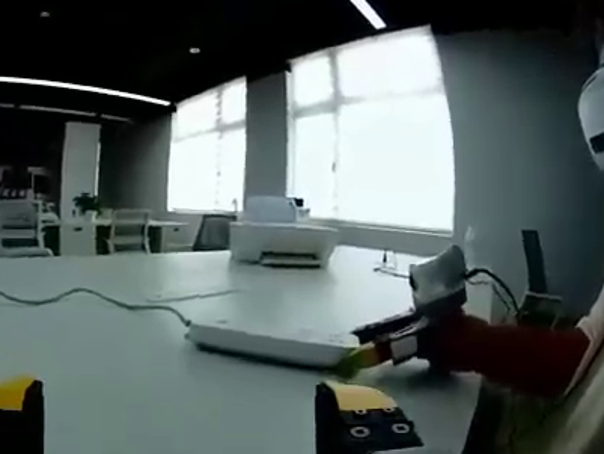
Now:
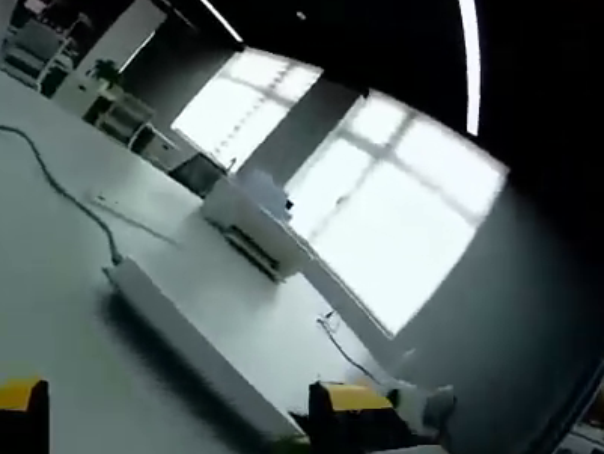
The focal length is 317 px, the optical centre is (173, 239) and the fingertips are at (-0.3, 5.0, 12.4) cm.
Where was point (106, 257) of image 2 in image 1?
[182, 327]
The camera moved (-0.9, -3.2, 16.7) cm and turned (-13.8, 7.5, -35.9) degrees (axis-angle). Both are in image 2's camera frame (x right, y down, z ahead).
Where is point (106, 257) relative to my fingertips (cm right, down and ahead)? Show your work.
Match in image 1: (182, 327)
Lens distortion: too large to triangulate
Depth by eye ≈ 35.7 cm
Right of the camera ≈ -7.7 cm
Down from the camera ≈ 2.1 cm
Offset = (right, down, depth) - fingertips = (-7.7, 2.1, 35.7) - (-0.3, 5.0, 12.4) = (-7.4, -2.9, 23.3) cm
Between the fingers? no
